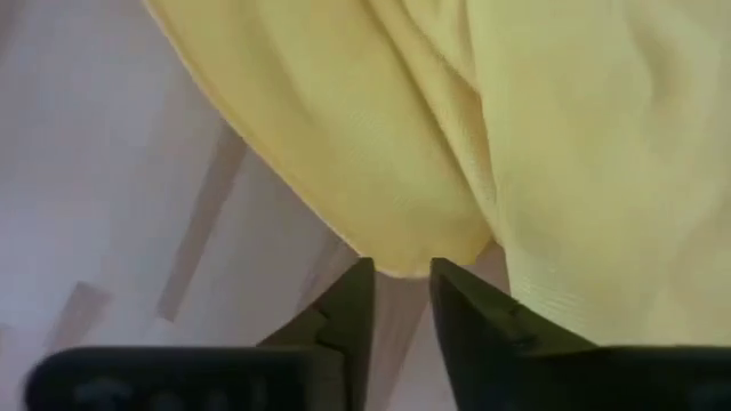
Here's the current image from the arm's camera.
With respect to the gripper tips, the lateral displacement of the yellow towel at pixel x=463, y=121 is 1 in to the right.
From the wrist cam's viewpoint, getting the tool on the yellow towel at pixel x=463, y=121 means going up.
